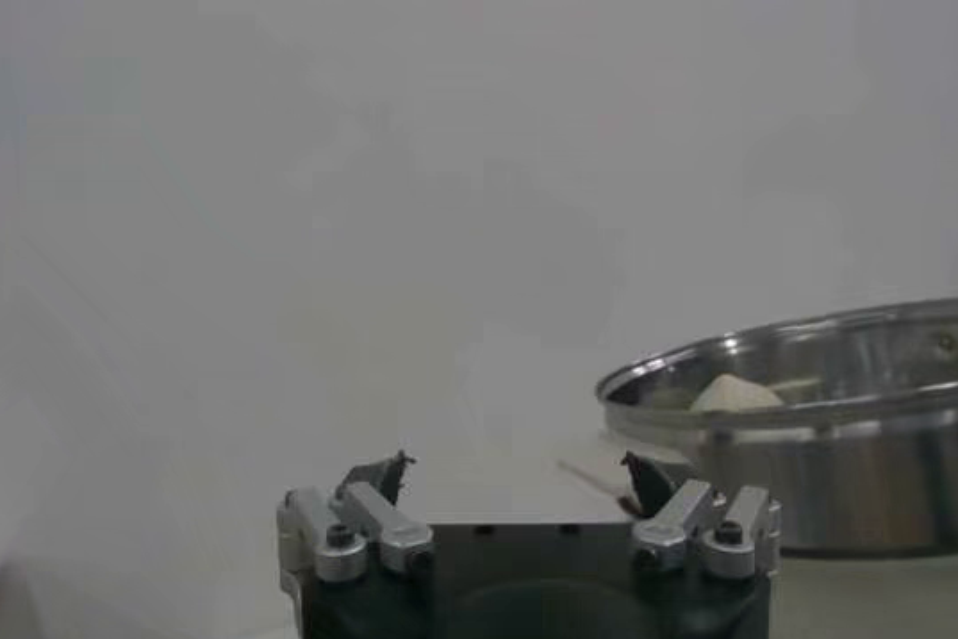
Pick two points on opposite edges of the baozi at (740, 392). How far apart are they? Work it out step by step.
True size ~ 5.2 cm
Opposite edges: (701, 392), (775, 392)
Size in pixels = 775 - 701 = 74 px
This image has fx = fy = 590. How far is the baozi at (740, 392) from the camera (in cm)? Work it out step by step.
Distance from the camera = focal length * true size / size in pixels = 590 * 5.2 / 74 = 41.5 cm
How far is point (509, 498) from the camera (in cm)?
70.7
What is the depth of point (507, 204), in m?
0.674
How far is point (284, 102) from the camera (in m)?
0.635
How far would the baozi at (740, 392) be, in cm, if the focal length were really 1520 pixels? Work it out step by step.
Distance from the camera = focal length * true size / size in pixels = 1520 * 5.2 / 74 = 106.8 cm
